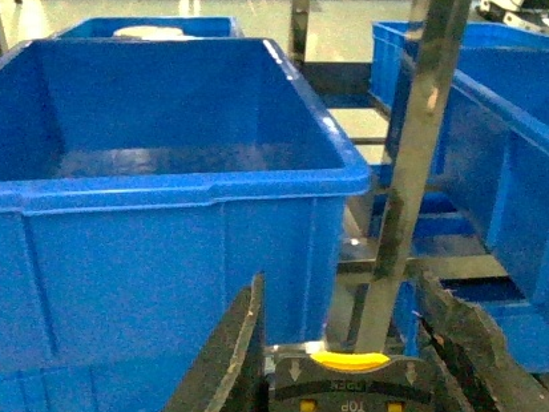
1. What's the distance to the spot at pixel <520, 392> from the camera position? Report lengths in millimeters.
Close to 70 mm.
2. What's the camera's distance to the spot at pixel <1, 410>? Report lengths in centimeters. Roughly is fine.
Around 77 cm.
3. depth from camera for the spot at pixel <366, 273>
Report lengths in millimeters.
About 607 mm.
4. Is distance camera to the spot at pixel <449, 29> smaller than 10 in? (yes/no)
no
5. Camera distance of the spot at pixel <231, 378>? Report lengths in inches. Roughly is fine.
I'd estimate 3 in.
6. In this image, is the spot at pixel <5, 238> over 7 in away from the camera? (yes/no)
yes
